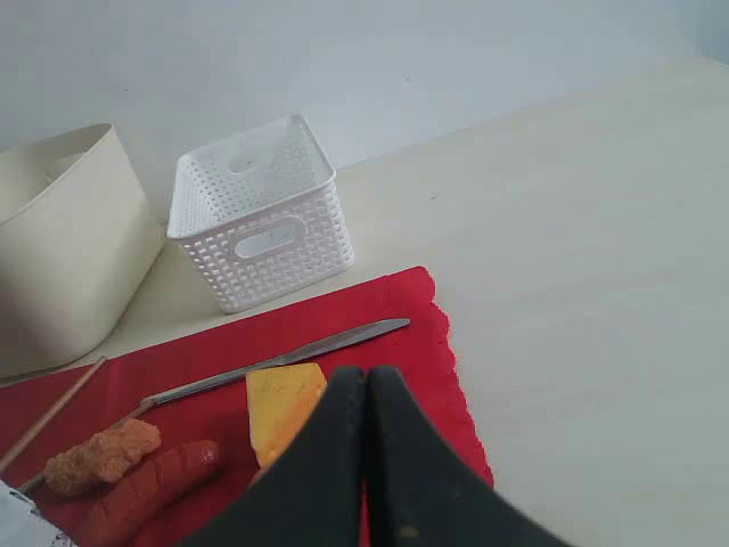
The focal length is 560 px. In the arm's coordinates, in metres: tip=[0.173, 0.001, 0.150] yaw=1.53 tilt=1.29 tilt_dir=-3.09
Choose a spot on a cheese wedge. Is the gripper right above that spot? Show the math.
Cheese wedge: at (283, 401)
Where the gripper would land: below the picture
Offset right in the picture ~ -0.098 m
Offset up in the picture ~ 0.139 m
Picture right, in the arm's axes = (cos(yaw), sin(yaw)) = (cos(1.53), sin(1.53)) = (0.041, 0.999)
Picture up, in the arm's axes = (-sin(yaw), cos(yaw)) = (-0.999, 0.041)
Move = offset right * picture right + offset up * picture up = -0.098 * (0.041, 0.999) + 0.139 * (-0.999, 0.041) = (-0.143, -0.092) m
New position = tip + move = (0.173, 0.001) + (-0.143, -0.092) = (0.030, -0.091) m
Distance to move = sqrt((-0.143)**2 + (-0.092)**2) = 0.170 m
Lined up (within 0.02 m)? 0.170 >= 0.02, so no
